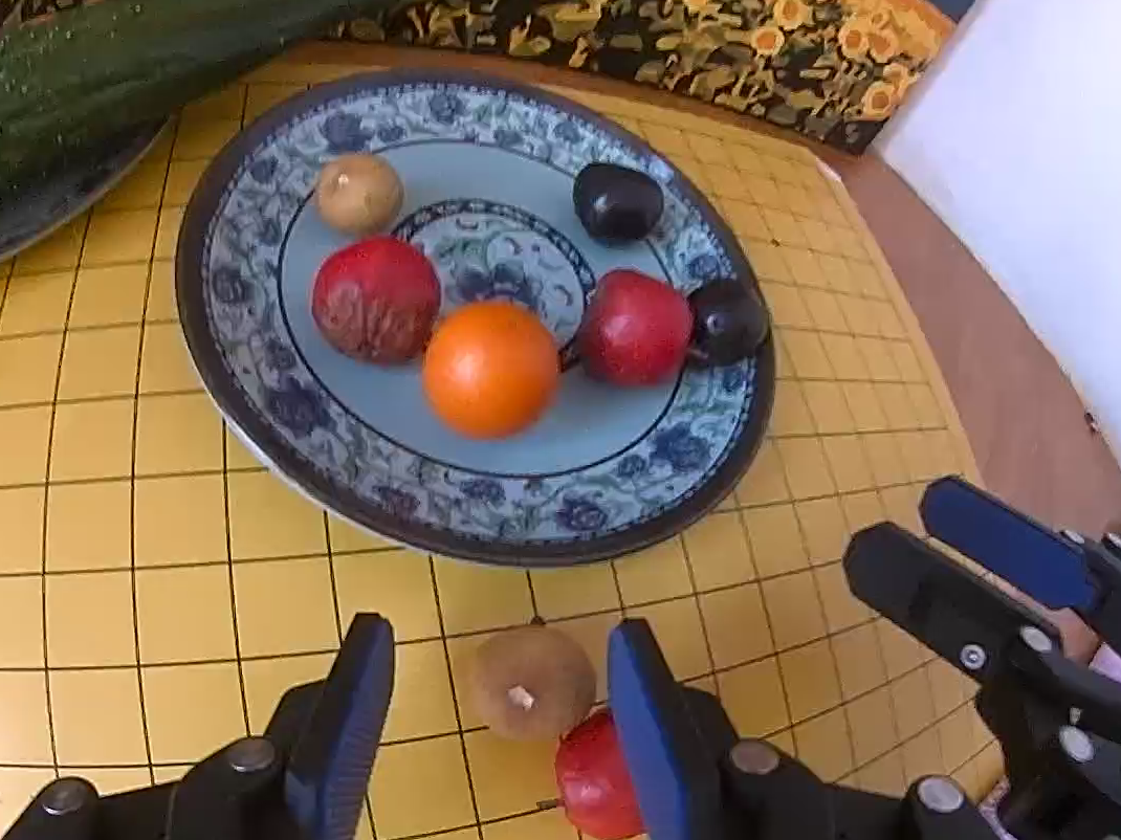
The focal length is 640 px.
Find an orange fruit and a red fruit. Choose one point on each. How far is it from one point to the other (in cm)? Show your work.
Orange fruit: pixel (490, 360), depth ≈ 13.4 cm
Red fruit: pixel (374, 289), depth ≈ 13.8 cm
Offset across the image ≈ 3.1 cm
Depth offset = 13.8 - 13.4 = 0.4 cm
Straight-line distance = √(offset across the image² + depth offset²) = √(3.1² + 0.4²) = 3.1 cm
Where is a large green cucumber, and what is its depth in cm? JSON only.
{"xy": [19, 100], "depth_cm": 11.1}
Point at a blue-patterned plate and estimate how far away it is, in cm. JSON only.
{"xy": [613, 468], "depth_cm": 16.7}
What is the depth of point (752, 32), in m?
0.247
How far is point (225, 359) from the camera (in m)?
0.138
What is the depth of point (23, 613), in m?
0.116
